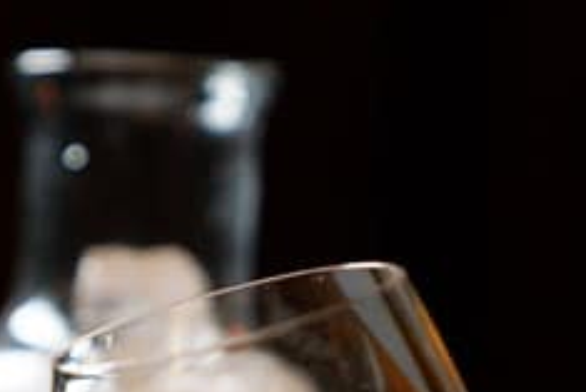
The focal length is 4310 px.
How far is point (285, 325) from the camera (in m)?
0.751
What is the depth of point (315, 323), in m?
0.751
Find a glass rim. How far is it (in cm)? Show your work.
Pixel: (203, 300)
Endpoints: (56, 363), (405, 268)
Size in pixels = √((405 − 56)² + (363 − 268)²) = 362 px
Real size ≈ 6.5 cm
Depth = focal length × real size / size in pixels = 4310 × 6.5 / 362 = 77.4 cm
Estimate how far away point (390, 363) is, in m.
0.754
